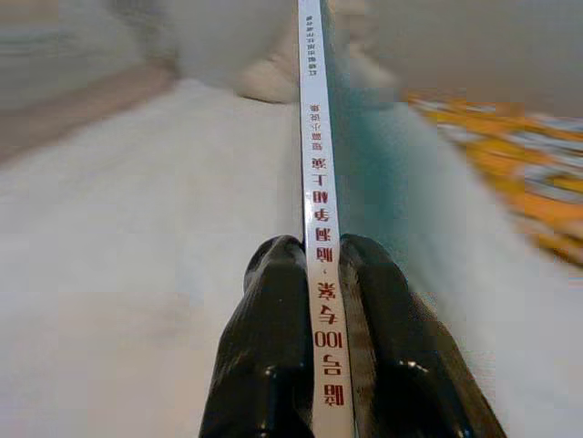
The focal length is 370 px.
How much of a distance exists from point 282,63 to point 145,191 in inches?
26.96

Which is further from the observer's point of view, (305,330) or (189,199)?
(189,199)

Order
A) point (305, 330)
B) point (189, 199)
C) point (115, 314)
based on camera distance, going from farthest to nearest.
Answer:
point (189, 199) → point (115, 314) → point (305, 330)

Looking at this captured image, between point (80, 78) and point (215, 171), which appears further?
point (80, 78)

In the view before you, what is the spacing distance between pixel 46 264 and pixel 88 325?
0.106 meters

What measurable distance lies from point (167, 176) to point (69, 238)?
19.2 cm

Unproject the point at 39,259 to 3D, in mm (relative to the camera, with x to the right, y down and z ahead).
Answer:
(-245, 41, 358)

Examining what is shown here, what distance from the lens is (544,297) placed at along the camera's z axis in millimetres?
376

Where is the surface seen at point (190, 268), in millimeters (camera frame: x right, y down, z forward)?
(-98, 51, 362)

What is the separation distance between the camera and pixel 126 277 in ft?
1.116

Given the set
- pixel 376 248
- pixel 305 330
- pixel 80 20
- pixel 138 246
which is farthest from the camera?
pixel 80 20

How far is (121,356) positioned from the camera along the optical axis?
0.873 feet

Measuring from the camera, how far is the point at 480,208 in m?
0.539

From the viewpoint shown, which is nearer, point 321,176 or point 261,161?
point 321,176

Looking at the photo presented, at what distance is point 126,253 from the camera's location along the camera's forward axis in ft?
1.236

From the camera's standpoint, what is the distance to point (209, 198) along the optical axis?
1.667ft

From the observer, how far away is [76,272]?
343mm

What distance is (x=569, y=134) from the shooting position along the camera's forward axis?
38.12 inches

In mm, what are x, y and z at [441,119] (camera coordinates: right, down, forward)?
(401, -258, 979)

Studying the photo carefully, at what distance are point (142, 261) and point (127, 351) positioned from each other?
114mm

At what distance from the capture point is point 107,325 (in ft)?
0.950

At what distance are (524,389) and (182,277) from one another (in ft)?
0.970
